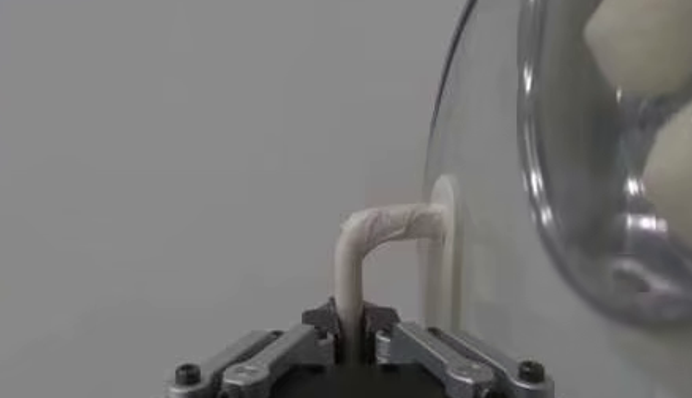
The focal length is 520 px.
Q: Estimate the distance from the camera to the surface at (435, 70).
a: 80.8 centimeters
b: 56.5 centimeters
A: b
Q: Depth to the surface at (135, 103), please.
a: 53.5 centimeters
b: 25.6 centimeters
A: a
Q: Say whether the surface at (103, 327) is located less than 100 centimeters from the camera that shot this.
a: No
b: Yes
A: b
Q: Which lies at the greater depth: the surface at (67, 71) or the surface at (613, 37)?
a: the surface at (67, 71)
b: the surface at (613, 37)
A: a
Q: Would the surface at (258, 81) be more than 90 centimeters from the camera in this shot?
a: No
b: Yes
A: a
Q: How far from the surface at (613, 37) is the surface at (258, 81)?
a: 56.0 centimeters
b: 34.7 centimeters
A: b
Q: Find the distance between the surface at (651, 7) and the camera.
a: 14.0 centimeters
b: 6.7 centimeters
c: 29.6 centimeters
d: 62.3 centimeters
A: c
Q: Give an estimate of the distance between the surface at (651, 7) and the surface at (67, 71).
a: 51.8 centimeters
b: 26.2 centimeters
c: 102.2 centimeters
d: 201.9 centimeters
A: a
